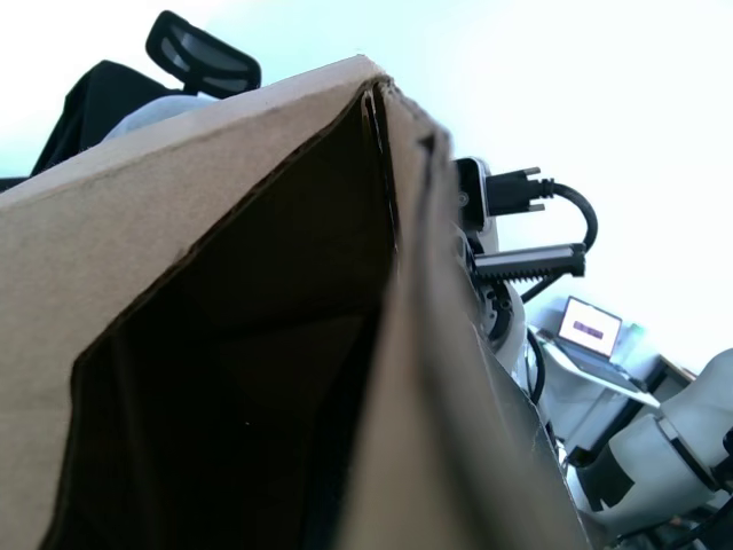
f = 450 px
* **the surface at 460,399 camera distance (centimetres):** 8
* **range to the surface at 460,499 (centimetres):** 7
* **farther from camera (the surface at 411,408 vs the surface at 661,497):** surface at 661,497
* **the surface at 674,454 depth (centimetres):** 32
